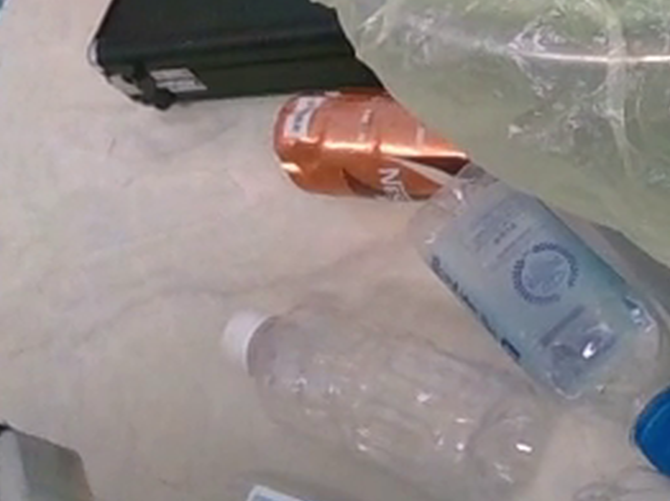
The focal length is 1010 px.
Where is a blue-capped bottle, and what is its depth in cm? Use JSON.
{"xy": [571, 323], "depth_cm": 40.5}
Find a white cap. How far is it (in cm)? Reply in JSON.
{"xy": [246, 323], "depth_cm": 49.1}
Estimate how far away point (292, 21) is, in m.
0.57
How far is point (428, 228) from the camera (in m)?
0.47
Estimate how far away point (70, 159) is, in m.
0.70
